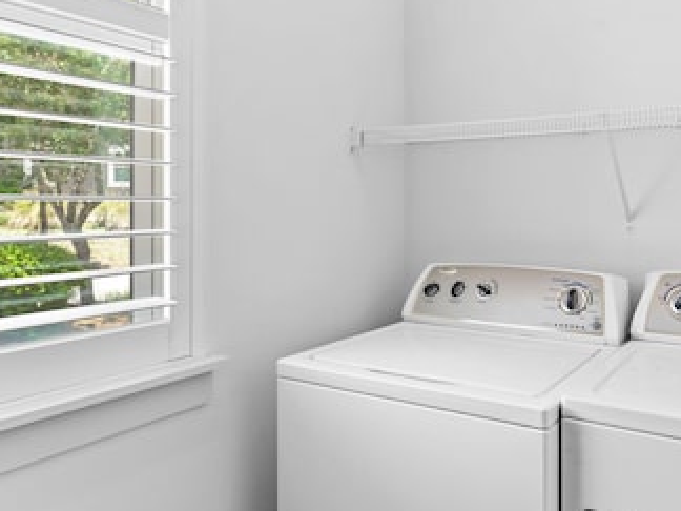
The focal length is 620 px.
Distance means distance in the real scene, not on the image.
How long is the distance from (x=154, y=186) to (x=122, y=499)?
25.0 inches

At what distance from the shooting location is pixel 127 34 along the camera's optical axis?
1.35 metres

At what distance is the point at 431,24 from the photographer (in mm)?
2016

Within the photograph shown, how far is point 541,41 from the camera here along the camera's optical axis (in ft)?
5.84

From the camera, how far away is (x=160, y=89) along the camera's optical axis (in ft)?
4.67

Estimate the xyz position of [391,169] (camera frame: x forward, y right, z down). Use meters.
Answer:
(2.05, 0.18, -0.29)

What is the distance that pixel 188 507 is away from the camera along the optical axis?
1529 mm

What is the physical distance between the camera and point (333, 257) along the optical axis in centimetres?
183

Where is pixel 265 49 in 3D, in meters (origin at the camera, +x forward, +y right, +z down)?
(1.59, -0.18, -0.52)

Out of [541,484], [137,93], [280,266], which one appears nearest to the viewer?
[541,484]

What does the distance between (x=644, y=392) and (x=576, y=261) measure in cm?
73

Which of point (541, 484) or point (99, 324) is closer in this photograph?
point (541, 484)

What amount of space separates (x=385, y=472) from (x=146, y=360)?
546mm

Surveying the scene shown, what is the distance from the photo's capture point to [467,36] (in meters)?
1.94

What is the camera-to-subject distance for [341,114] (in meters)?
1.83

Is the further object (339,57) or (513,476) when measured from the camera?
(339,57)

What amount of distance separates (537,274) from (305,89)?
0.80m

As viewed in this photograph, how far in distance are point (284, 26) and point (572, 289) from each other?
3.32 feet

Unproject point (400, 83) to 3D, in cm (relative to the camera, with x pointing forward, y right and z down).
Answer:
(208, 21, -59)

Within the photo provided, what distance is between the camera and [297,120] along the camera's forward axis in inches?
66.5

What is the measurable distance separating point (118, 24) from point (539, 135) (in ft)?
3.62

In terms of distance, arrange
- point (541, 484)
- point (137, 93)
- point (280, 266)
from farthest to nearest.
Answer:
point (280, 266)
point (137, 93)
point (541, 484)
